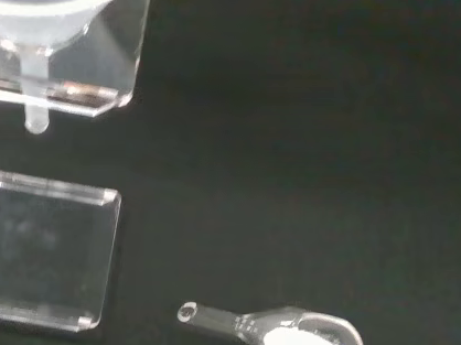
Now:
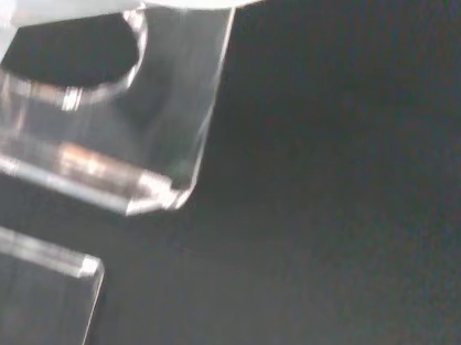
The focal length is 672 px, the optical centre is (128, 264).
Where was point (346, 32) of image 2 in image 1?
out of view
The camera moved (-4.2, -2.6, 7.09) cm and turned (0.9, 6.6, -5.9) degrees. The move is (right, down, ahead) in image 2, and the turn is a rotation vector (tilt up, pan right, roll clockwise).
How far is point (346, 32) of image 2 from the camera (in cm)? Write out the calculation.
Match in image 1: out of view, so can't triangulate
Estimated depth ≈ 49.2 cm
